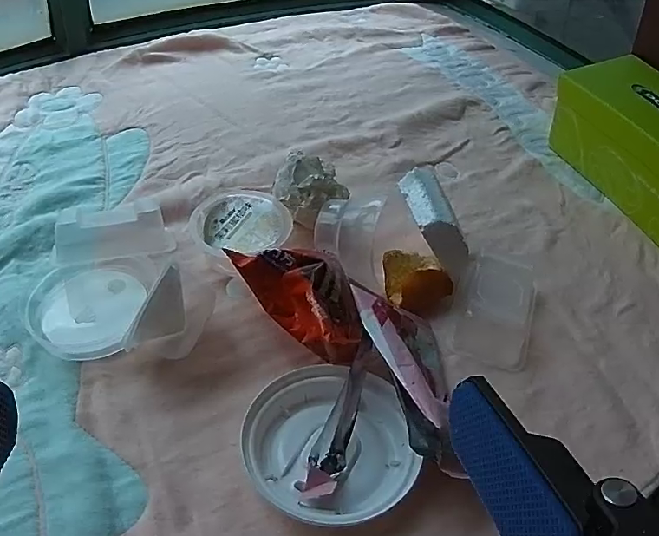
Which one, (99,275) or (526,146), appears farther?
(526,146)

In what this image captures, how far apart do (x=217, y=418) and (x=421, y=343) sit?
0.127m

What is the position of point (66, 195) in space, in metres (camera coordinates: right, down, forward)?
(-0.219, -0.060, 0.405)

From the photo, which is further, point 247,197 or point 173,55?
point 173,55

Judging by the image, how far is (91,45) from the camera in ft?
2.021

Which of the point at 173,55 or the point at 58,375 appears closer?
the point at 58,375

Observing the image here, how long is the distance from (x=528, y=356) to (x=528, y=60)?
0.547 m

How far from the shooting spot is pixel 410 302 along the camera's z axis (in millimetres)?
348

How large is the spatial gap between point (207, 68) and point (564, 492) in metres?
0.607

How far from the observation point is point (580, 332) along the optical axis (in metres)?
0.355

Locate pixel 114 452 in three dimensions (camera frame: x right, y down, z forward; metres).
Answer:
(-0.113, 0.103, 0.262)

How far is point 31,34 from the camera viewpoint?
0.586 metres

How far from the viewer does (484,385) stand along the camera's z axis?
0.109 metres

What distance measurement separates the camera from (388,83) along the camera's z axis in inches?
23.44

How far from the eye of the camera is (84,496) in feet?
0.789

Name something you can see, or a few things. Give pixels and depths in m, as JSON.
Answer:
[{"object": "white lid", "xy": [289, 434], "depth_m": 0.283}, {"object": "orange snack bag", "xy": [303, 307], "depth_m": 0.303}]

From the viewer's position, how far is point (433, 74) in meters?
0.632

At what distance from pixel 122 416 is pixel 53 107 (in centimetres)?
39.4
